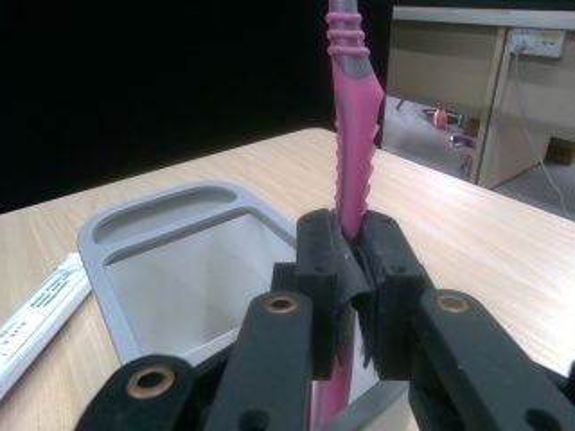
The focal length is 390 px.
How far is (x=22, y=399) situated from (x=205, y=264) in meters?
0.144

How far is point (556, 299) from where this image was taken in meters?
0.271

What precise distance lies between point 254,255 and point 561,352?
0.656 feet

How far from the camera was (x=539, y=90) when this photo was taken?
1.306m

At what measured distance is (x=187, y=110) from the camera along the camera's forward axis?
29.16 inches

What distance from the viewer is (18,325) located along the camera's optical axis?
9.98 inches

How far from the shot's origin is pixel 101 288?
5.41 inches

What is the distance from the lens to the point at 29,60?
56.9 centimetres

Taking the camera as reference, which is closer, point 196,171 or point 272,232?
point 272,232

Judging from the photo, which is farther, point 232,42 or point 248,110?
point 248,110

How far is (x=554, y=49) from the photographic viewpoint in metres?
1.213

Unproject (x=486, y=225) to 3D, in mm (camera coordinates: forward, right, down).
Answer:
(356, 186, 9)

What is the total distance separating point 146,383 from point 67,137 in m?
0.682

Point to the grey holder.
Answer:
[166, 223]

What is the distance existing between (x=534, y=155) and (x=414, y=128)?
76.6cm

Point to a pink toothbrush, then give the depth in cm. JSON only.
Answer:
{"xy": [354, 135], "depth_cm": 8.7}

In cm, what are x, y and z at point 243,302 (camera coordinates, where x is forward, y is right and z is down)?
(23.5, -2.6, 5.2)

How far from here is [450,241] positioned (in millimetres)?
337

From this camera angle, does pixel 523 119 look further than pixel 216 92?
Yes
